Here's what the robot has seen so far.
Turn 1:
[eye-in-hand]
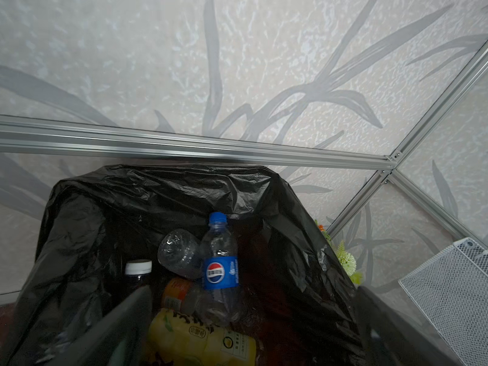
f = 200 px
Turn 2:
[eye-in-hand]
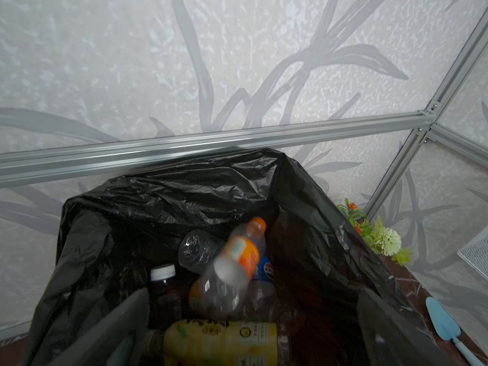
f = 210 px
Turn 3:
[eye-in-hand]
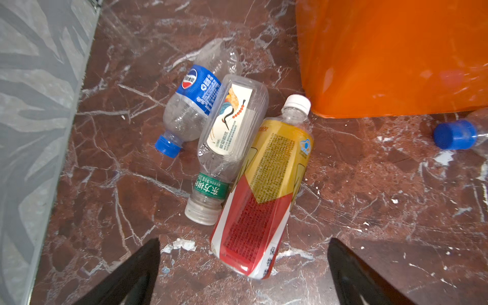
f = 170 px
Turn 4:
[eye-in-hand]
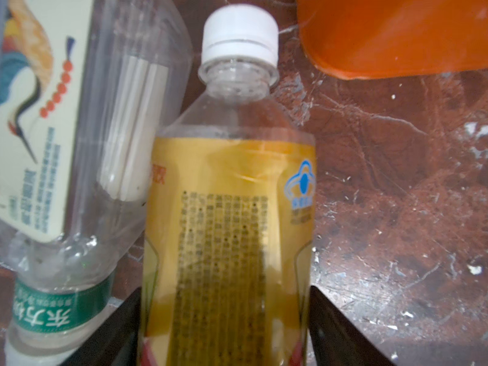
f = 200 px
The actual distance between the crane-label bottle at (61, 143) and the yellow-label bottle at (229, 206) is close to 0.05 m.
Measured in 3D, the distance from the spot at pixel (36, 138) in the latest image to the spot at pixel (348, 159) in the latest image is 0.14 m.
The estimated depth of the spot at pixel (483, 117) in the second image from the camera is 0.46 m.
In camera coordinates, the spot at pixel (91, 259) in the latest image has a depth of 0.07 m.
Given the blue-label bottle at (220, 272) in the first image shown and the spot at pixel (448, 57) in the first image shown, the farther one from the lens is the spot at pixel (448, 57) in the first image shown.
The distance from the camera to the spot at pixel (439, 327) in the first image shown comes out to 0.52 m.
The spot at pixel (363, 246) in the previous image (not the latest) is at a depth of 0.20 m.
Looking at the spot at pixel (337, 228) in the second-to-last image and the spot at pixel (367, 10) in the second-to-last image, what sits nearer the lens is the spot at pixel (367, 10) in the second-to-last image.
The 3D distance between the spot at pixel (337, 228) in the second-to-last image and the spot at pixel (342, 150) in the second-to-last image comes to 0.09 m.
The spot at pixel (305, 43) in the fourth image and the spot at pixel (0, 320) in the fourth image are 0.26 m apart.
